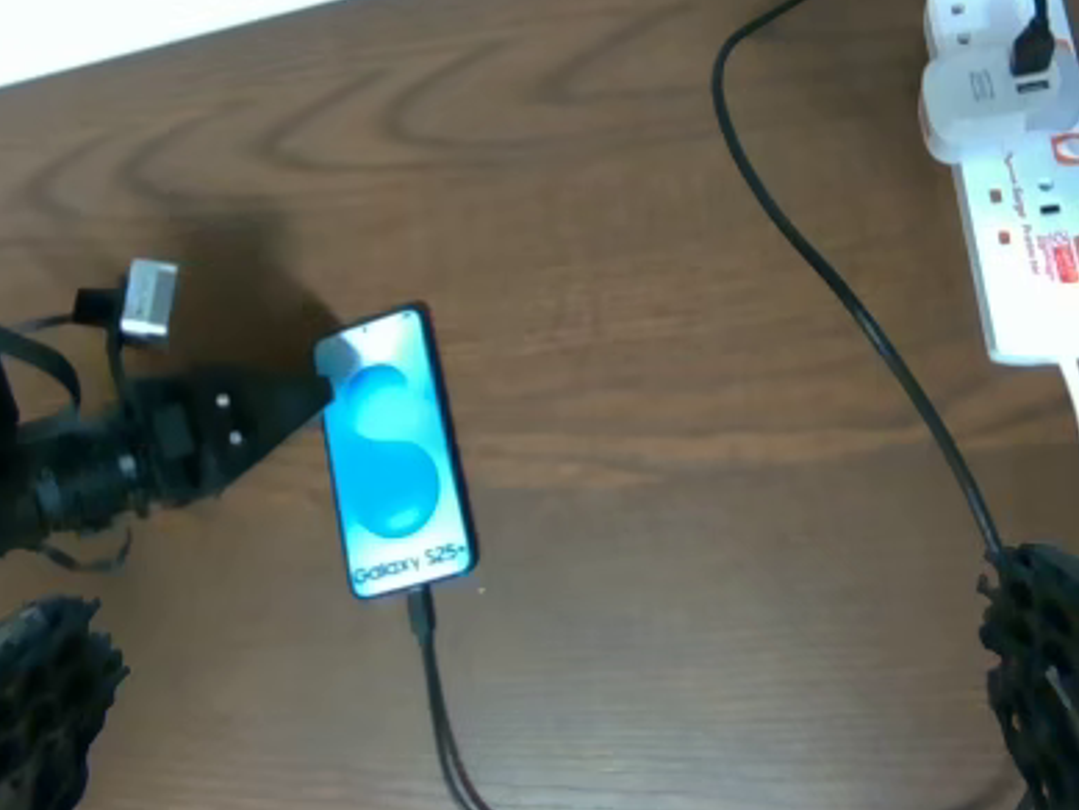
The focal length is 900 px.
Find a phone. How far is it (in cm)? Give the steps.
Location: (392, 442)
Edges: (368, 321), (416, 583)
Apparent span = sqrt((416 - 368)^2 + (583 - 321)^2) = 266 px
Physical span: about 15.6 cm
Depth = focal length * physical span / apparent span = 900 * 15.6 / 266 = 52.8 cm
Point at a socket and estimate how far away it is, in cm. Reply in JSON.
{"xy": [1044, 239], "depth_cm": 43.2}
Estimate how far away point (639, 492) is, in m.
0.481
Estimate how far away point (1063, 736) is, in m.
0.084
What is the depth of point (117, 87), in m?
0.671
